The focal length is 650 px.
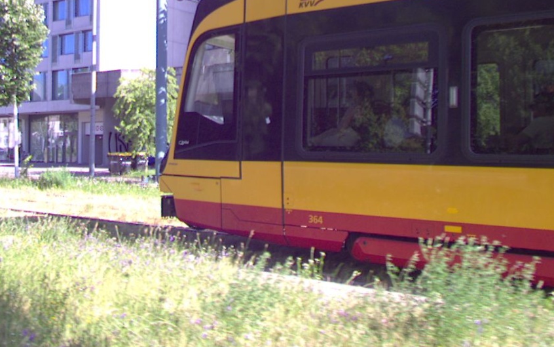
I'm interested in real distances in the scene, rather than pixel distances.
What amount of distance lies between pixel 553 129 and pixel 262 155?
288cm

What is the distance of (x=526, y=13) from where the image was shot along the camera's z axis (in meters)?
6.11

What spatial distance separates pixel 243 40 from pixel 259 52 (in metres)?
0.47

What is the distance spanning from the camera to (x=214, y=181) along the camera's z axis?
25.5ft

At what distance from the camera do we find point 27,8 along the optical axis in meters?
20.9

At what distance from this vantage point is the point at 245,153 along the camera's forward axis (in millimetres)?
7549

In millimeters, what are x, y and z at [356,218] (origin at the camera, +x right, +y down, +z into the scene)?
(773, 439, 6956)

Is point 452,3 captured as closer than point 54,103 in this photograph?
Yes

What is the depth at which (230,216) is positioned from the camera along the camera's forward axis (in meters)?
7.69

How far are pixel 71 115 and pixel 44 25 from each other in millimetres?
32623

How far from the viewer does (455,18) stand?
6392mm

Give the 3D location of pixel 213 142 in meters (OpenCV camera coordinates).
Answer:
(-0.76, -0.36, 7.71)

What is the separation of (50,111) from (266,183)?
154 ft

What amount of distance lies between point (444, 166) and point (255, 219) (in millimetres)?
2162

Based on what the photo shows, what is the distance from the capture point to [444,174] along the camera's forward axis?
6.46 m

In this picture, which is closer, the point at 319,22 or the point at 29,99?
the point at 319,22

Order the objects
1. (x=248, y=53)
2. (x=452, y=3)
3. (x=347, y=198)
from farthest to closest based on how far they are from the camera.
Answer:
(x=248, y=53)
(x=347, y=198)
(x=452, y=3)

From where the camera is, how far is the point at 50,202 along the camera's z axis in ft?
45.9

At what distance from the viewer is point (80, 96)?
44.6m

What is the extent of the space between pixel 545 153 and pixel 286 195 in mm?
2527

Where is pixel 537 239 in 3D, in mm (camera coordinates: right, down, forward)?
(2180, 530, 6165)

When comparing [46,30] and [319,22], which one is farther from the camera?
[46,30]

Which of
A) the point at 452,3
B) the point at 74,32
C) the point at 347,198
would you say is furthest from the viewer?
the point at 74,32
